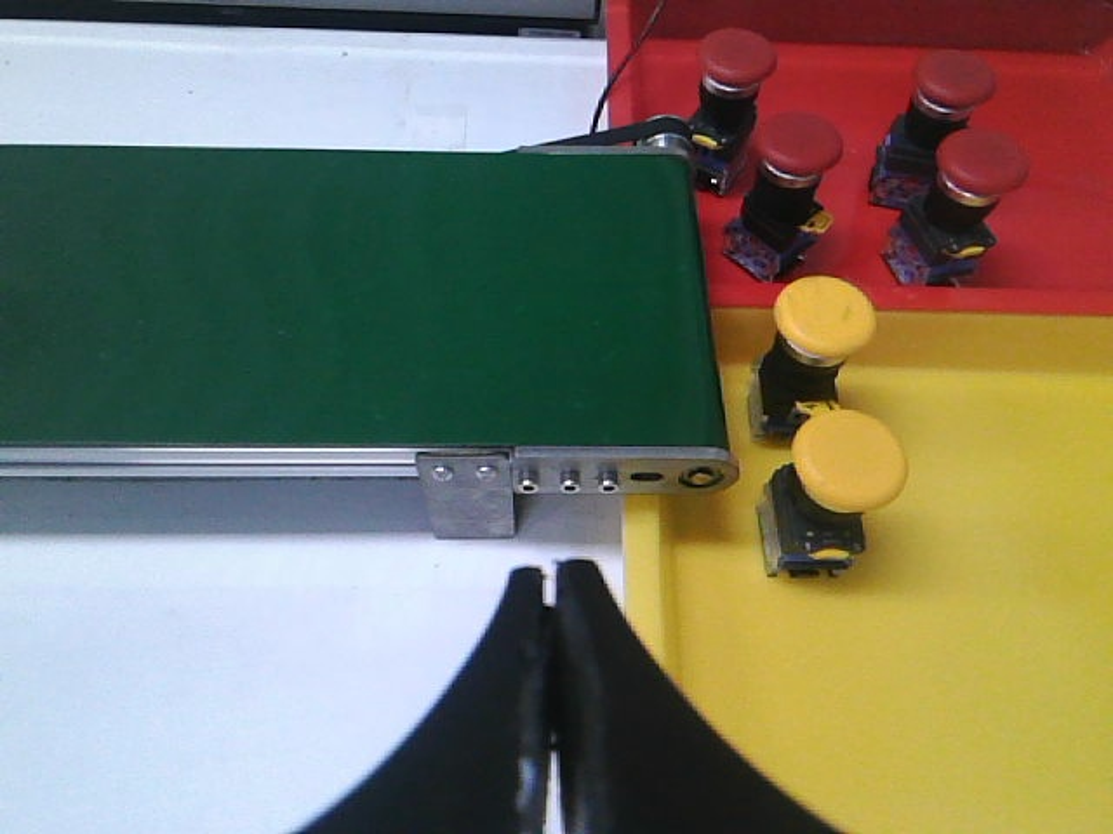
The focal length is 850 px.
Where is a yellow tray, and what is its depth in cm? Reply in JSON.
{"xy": [926, 690], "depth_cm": 32.2}
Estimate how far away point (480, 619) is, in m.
0.337
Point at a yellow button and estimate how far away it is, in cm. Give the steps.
Location: (853, 468)
Edge pixels: (830, 413), (869, 508)
Size in the image = sqrt((869 - 830)^2 + (508 - 413)^2) = 103 px
Physical size ≈ 3.5 cm
Distance from the camera = focal length * physical size / size in the image = 850 * 3.5 / 103 = 28.9 cm
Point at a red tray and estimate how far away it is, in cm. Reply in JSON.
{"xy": [1049, 264], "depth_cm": 44.1}
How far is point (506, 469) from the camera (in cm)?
30.2
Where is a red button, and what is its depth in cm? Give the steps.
Location: (739, 59)
Edge pixels: (701, 58), (776, 58)
Size in the image = 776 - 701 = 75 px
Physical size ≈ 3.5 cm
Distance from the camera = focal length * physical size / size in the image = 850 * 3.5 / 75 = 39.7 cm
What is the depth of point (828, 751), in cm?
31.0
